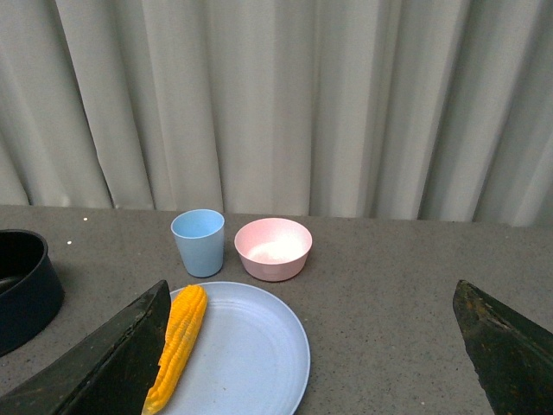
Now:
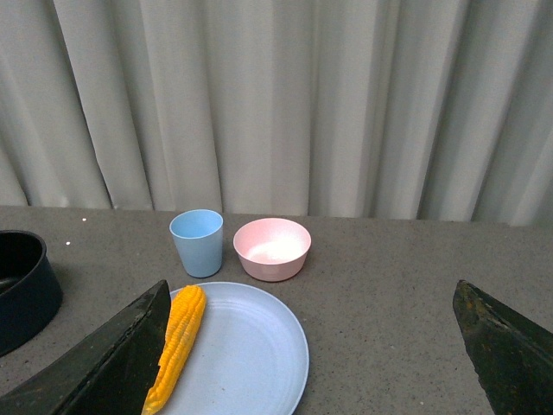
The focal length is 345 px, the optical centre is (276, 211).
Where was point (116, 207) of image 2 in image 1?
[117, 206]
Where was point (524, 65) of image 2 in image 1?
[526, 65]
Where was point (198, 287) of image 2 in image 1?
[199, 287]
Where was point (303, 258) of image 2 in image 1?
[304, 258]
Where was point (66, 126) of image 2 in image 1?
[68, 125]
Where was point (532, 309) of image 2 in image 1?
[533, 310]
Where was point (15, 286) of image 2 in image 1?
[17, 285]
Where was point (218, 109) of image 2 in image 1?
[219, 109]
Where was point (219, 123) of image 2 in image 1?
[221, 122]
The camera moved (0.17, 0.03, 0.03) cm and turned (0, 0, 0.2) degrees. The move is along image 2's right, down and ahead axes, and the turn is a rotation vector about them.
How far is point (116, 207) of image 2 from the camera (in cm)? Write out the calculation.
Same point in image 1: (117, 206)
Lens distortion: small
With the camera's turn undone = (117, 206) rotated by (0, 0, -0.2) degrees = (117, 207)
Parallax in x = 117 - 116 = 1 px, too small to triangulate
Depth ≈ 70.6 cm
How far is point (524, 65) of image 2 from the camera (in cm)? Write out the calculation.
Same point in image 1: (526, 65)
Lens distortion: small
With the camera's turn undone = (526, 65) rotated by (0, 0, -0.2) degrees = (525, 64)
Parallax in x = 525 - 524 = 1 px, too small to triangulate
Depth ≈ 54.3 cm
